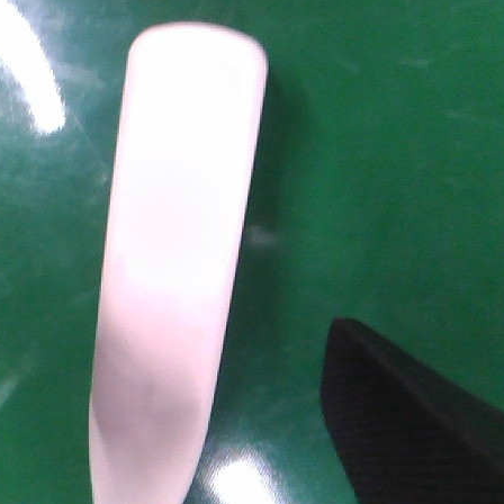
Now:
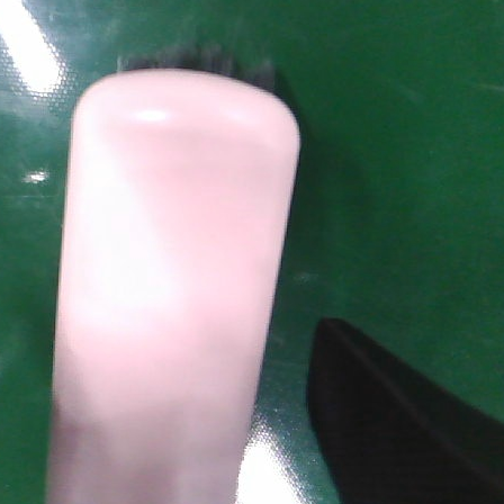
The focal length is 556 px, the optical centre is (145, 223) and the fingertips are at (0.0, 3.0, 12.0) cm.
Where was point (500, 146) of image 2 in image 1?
[417, 104]
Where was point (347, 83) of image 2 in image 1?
[307, 57]
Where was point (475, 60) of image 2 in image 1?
[395, 40]
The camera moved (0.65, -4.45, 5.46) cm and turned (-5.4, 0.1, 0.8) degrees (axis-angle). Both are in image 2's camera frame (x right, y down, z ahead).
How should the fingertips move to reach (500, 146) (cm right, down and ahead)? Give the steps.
Match in image 1: (417, 104)
Lens distortion: small
Without the rotation = (417, 104) rotated by (5.4, -0.1, -0.8) degrees = (421, 44)
Disparity in y = 44 - 146 = -102 px
Pixels from centre = 44 - 223 = -179 px
Depth = (focal length * move down - pixels from centre * move ahead) / disparity = (556 * (-4.45) - (-179) * 5.46) / (-102) = (-2474.2 - (-977.34)) / (-102) = -1496.86 / (-102) = 14.7 cm
Right of the camera = (x - centre x) * depth / focal length = (500 - 145) * 14.7 / 556 = 9.4 cm
Down from the camera = (y - centre y) * depth / focal length = (146 - 223) * 14.7 / 556 = -2.0 cm
From the fingertips = (right, down, depth) - fingertips = (9.4, -2.0, 14.7) - (0.0, 3.0, 12.0) = (9.4, -5.0, 2.7) cm
Between the fingers? no
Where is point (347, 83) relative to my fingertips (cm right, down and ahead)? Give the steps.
Match in image 1: (307, 57)
Lens distortion: small
Without the rotation = (307, 57) rotated by (5.4, -0.1, -0.8) degrees = (309, -4)
Disparity in y = -4 - 83 = -87 px
Pixels from centre = -4 - 223 = -227 px
Depth = (focal length * move down - pixels from centre * move ahead) / disparity = (556 * (-4.45) - (-227) * 5.46) / (-87) = (-2474.2 - (-1239.42)) / (-87) = -1234.78 / (-87) = 14.2 cm
Right of the camera = (x - centre x) * depth / focal length = (347 - 145) * 14.2 / 556 = 5.2 cm
Down from the camera = (y - centre y) * depth / focal length = (83 - 223) * 14.2 / 556 = -3.6 cm
From the fingertips = (right, down, depth) - fingertips = (5.2, -3.6, 14.2) - (0.0, 3.0, 12.0) = (5.2, -6.6, 2.2) cm
Between the fingers? no
